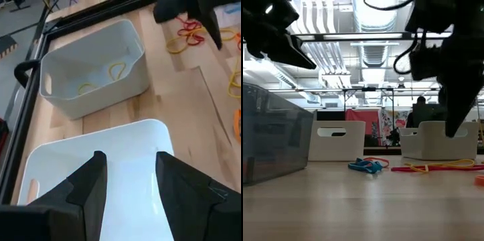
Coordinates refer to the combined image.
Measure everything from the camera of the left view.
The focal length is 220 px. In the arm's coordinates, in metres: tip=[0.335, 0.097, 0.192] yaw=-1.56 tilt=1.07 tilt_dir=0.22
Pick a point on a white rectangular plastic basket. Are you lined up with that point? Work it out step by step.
White rectangular plastic basket: pixel (130, 144)
Where the gripper would land if lowered straight down: (182, 237)
Error right in the picture ≈ -0.043 m
Error up in the picture ≈ 0.112 m
Picture right, in the arm's axes = (cos(yaw), sin(yaw)) = (cos(-1.56), sin(-1.56)) = (0.011, -1.000)
Picture up, in the arm's axes = (-sin(yaw), cos(yaw)) = (1.000, 0.011)
Move = error right × picture right + error up × picture up = -0.043 × (0.011, -1.000) + 0.112 × (1.000, 0.011) = (0.112, 0.044) m
Target = tip + move = (0.335, 0.097) + (0.112, 0.044) = (0.447, 0.141) m
Distance to move = √(0.112² + 0.044²) = 0.120 m
Lined up (within 0.02 m)? 0.120 ≥ 0.02, so no
